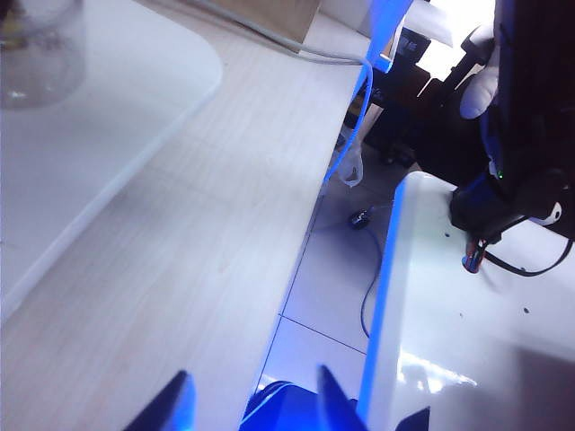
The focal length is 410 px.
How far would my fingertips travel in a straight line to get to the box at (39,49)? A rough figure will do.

about 13 in

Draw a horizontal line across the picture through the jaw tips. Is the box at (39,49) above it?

yes

